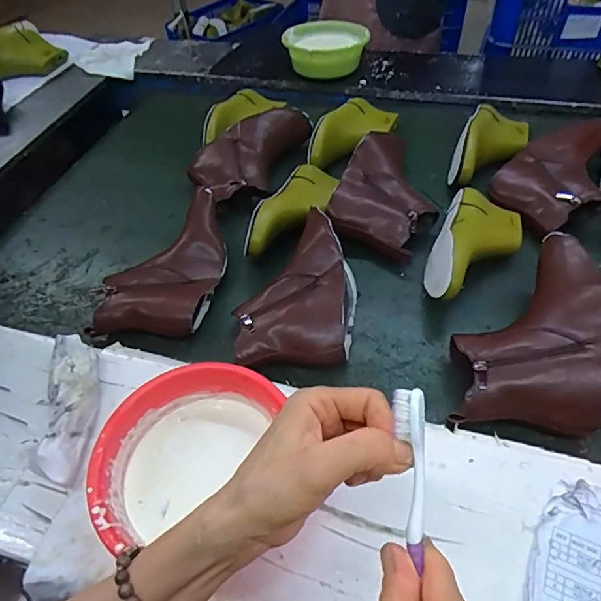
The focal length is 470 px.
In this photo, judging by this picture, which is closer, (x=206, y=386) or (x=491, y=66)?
(x=206, y=386)

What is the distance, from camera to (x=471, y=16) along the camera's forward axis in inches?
82.61

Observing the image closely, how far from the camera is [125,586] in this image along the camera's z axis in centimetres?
27.2

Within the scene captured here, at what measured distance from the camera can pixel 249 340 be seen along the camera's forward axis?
0.58 m

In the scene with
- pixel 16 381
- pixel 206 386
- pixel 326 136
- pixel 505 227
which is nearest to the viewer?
pixel 206 386

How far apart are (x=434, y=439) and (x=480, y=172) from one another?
0.50 meters

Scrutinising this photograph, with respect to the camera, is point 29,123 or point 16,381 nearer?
point 16,381

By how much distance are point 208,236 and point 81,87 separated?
765mm

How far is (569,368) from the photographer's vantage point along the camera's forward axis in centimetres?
49.3

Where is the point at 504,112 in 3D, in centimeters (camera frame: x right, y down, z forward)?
(41.5, -38.3, 94.8)

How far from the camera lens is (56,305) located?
705mm

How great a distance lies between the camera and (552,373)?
1.632 ft

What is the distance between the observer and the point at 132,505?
44.2cm

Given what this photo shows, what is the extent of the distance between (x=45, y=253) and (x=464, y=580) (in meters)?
0.77

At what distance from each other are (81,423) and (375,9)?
1130mm

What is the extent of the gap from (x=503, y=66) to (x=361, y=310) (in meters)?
0.83

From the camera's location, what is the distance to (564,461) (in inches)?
18.50

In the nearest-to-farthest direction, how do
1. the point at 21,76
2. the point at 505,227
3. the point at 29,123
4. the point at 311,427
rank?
the point at 311,427, the point at 505,227, the point at 29,123, the point at 21,76

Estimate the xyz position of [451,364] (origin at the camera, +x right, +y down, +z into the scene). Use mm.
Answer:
(188, 80, 581)

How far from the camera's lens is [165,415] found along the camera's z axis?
49.7cm

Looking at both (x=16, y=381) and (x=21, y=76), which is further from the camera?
(x=21, y=76)

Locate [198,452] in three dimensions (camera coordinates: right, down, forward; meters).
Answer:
(-0.103, 0.153, 0.471)

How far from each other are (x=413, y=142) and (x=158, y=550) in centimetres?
83.7
